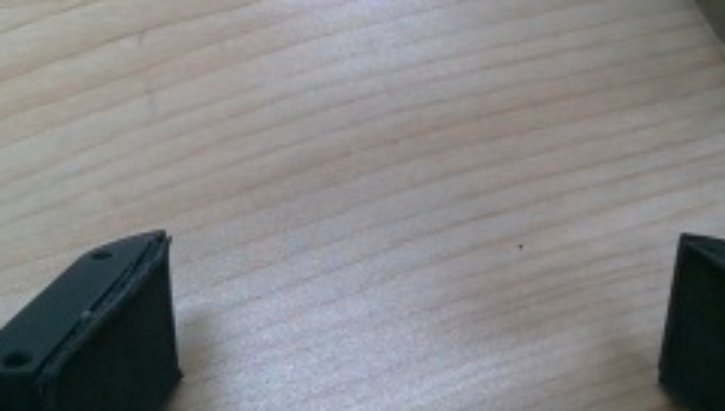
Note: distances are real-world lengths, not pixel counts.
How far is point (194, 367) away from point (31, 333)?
39 mm

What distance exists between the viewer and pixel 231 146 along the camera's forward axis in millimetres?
123

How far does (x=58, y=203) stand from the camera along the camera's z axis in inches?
4.59

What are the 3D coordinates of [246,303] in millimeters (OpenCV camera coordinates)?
(-19, 16, 107)

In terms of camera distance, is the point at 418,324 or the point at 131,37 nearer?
the point at 418,324

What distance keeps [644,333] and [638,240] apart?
0.017 m

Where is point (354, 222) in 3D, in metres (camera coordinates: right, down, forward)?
(-0.001, 0.003, 0.115)

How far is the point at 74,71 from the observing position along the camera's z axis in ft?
0.435

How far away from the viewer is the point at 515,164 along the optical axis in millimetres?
121

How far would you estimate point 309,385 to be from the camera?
0.328 feet

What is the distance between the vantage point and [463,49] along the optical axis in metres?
0.136

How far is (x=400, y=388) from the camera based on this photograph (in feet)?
0.327

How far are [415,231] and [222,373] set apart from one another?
0.040 meters

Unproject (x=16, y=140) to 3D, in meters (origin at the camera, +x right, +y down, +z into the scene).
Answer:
(-0.065, -0.012, 0.124)

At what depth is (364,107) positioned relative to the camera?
5.05 inches

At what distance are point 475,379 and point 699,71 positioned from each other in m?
0.081

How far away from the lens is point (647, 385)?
100mm

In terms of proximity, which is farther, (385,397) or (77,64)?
(77,64)

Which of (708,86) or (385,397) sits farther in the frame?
(708,86)

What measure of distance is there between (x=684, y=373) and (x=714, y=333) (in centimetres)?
1.2

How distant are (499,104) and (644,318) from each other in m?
0.048
